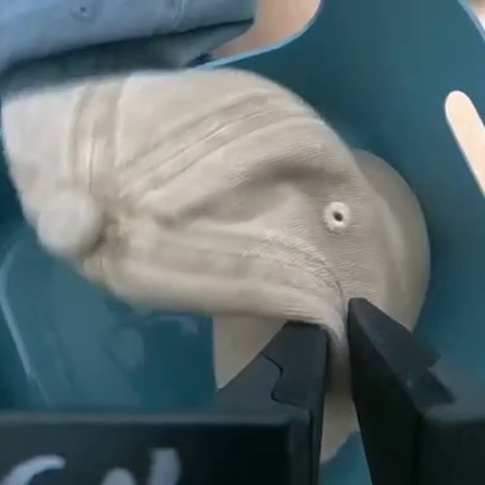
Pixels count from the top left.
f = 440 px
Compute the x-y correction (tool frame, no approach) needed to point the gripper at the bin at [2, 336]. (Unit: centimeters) Left 17.2 cm / down 7.5 cm.
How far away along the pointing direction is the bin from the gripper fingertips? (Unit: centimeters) 10.5 cm.
